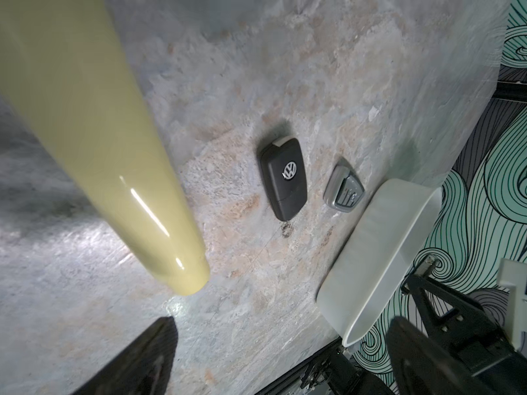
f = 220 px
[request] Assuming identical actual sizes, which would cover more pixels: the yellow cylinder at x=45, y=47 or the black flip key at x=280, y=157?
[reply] the yellow cylinder
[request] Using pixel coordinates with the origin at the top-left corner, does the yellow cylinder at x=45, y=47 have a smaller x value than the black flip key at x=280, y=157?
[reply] yes
